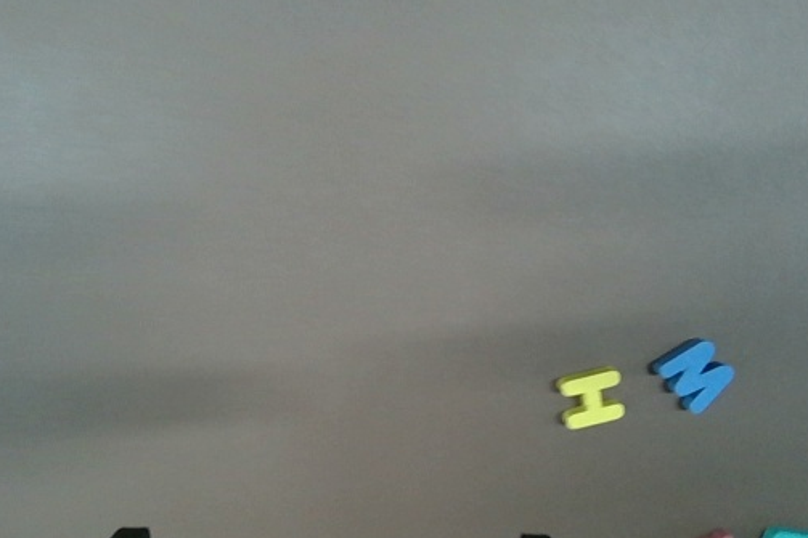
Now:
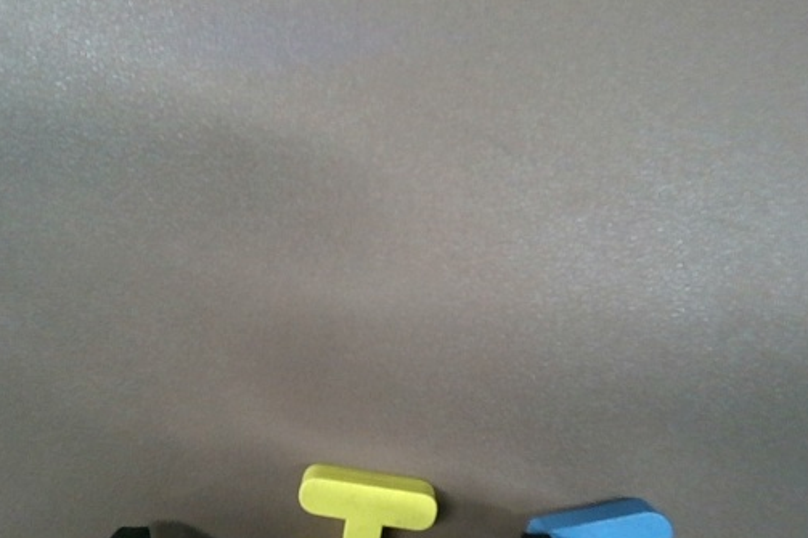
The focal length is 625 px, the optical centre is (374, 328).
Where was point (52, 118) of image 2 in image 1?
[419, 288]
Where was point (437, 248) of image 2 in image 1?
[582, 274]
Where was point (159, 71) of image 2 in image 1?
[454, 254]
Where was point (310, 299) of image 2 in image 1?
[540, 314]
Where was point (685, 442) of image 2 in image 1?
[709, 308]
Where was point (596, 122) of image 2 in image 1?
[628, 202]
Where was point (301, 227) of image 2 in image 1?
[527, 289]
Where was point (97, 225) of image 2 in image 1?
[448, 321]
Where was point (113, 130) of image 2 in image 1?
[443, 283]
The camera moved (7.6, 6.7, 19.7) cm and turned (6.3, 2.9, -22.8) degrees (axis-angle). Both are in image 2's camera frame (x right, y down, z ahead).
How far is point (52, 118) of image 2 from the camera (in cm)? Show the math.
In image 1: (419, 288)
Lens distortion: small
With the camera's turn undone = (419, 288) rotated by (-6.3, -2.9, 22.8) degrees = (387, 369)
Shift in x = 387 − 52 = 335 px
Pixels from centre = 387 − 374 = 13 px
Depth = (focal length × move right − pixels from centre × move ahead) ÷ shift = (625 × 7.6 − 13 × 19.7) ÷ 335 = (4750 − 256.1) ÷ 335 = 4493.9 ÷ 335 = 13.4 cm
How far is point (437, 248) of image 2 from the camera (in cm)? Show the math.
In image 1: (582, 274)
Lens distortion: small
With the camera's turn undone = (582, 274) rotated by (-6.3, -2.9, 22.8) degrees = (540, 419)
Shift in y = 419 − 248 = 171 px
Pixels from centre = 419 − 328 = 91 px
Depth = (focal length × move down − pixels from centre × move ahead) ÷ shift = (625 × 6.7 − 91 × 19.7) ÷ 171 = (4187.5 − 1792.7) ÷ 171 = 2394.8 ÷ 171 = 14.0 cm
